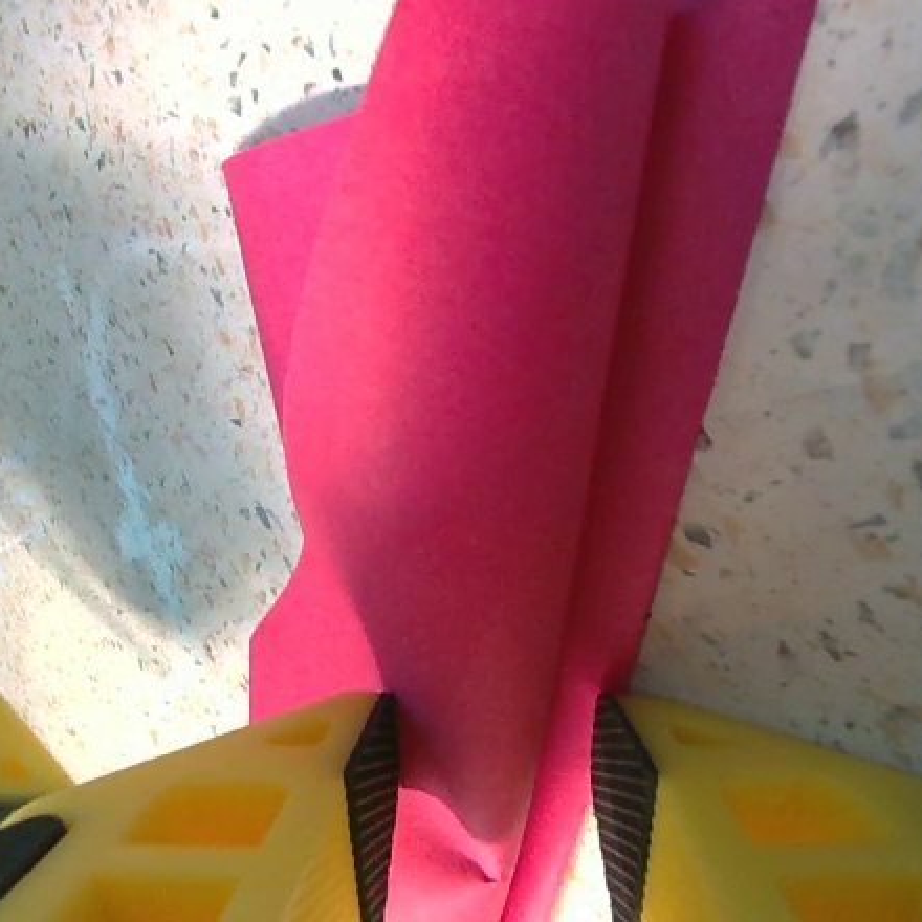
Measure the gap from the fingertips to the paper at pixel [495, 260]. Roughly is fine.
approximately 6 cm
